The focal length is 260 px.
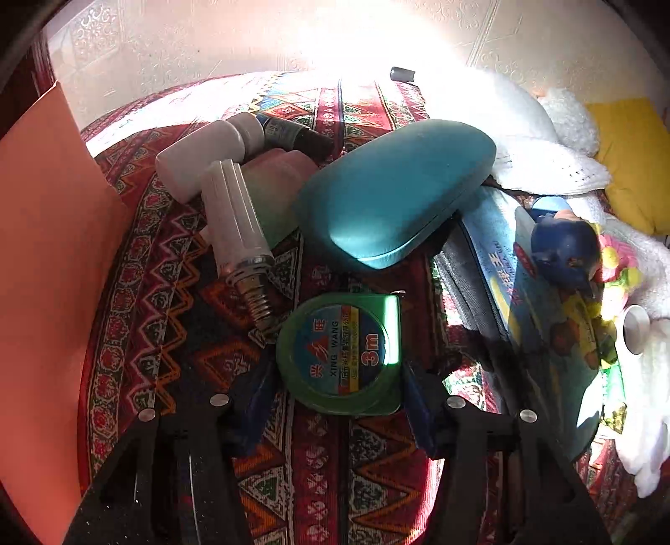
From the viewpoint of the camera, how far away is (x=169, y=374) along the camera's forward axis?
0.369 ft

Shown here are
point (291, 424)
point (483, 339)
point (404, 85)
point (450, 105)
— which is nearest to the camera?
point (291, 424)

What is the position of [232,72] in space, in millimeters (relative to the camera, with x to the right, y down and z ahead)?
(-198, -405, 343)

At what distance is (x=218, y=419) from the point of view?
0.222ft

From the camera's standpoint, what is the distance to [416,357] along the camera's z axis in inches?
5.18

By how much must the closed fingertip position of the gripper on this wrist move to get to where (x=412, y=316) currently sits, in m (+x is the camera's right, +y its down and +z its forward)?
(0.044, -0.016, 0.011)

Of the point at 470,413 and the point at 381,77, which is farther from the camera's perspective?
the point at 381,77

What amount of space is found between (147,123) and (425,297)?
39.0 centimetres

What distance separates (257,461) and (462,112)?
30.3 cm

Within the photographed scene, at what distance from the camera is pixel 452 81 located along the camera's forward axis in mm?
200

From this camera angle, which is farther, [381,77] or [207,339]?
[381,77]

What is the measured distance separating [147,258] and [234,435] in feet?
0.452

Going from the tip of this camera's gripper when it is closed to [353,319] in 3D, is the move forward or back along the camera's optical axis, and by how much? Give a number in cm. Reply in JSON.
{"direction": "back", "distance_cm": 2.0}

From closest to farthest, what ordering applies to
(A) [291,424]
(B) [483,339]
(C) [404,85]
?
(A) [291,424], (B) [483,339], (C) [404,85]

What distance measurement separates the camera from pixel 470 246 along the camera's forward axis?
14.8 cm

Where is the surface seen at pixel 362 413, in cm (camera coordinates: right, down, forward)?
(1.1, 5.4, 9.8)

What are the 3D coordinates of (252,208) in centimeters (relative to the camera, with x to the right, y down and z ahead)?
(-4.6, -4.1, 13.4)

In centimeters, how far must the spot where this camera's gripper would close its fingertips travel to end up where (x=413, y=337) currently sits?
4.4

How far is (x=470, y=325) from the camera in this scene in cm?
13.7

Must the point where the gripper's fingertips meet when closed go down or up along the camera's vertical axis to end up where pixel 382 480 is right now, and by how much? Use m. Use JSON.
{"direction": "down", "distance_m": 0.063}

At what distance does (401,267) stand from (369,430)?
0.096m

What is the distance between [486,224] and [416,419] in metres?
0.136

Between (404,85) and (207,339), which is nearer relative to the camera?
(207,339)

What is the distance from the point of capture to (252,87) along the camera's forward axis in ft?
0.876

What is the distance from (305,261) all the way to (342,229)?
3.5 centimetres

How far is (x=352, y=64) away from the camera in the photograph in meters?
0.345

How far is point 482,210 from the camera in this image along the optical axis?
6.22 inches
